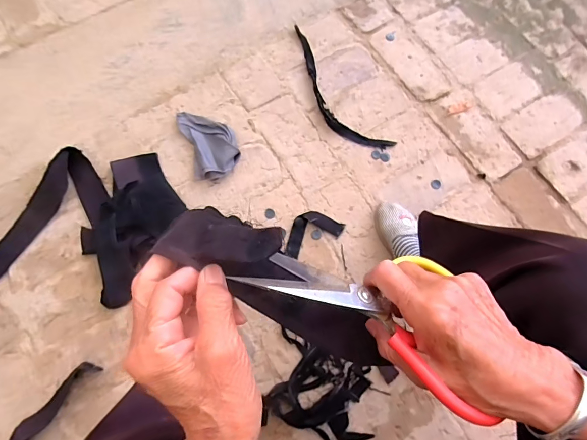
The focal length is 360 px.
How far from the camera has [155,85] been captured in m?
0.883

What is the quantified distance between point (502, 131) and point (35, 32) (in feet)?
3.838

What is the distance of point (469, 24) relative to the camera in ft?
3.030

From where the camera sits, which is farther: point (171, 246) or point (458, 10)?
point (458, 10)

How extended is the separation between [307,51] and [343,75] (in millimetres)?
115

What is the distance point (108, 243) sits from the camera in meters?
0.727

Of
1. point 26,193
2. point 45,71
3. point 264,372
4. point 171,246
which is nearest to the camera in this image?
point 171,246

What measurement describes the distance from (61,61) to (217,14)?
0.397m

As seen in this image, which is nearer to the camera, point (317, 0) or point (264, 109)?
point (264, 109)

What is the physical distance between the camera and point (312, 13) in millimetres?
936

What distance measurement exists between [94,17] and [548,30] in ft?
3.824

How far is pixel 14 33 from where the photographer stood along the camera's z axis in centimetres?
93.0

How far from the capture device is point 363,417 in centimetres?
67.3

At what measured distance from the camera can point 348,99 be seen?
85.8cm

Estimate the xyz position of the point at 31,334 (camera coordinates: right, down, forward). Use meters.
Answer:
(-0.508, 0.224, 0.725)

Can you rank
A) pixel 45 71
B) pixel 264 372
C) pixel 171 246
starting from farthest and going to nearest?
pixel 45 71
pixel 264 372
pixel 171 246

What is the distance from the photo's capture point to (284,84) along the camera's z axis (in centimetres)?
87.0

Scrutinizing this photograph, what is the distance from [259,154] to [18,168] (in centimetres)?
53.5

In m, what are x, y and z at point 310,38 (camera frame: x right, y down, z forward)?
(0.045, -0.458, 0.910)

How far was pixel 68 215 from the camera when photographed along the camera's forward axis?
0.791 m

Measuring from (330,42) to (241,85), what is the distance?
252 millimetres

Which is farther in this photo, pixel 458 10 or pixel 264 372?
pixel 458 10

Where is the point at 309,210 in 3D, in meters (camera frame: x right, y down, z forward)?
(0.036, -0.021, 0.784)
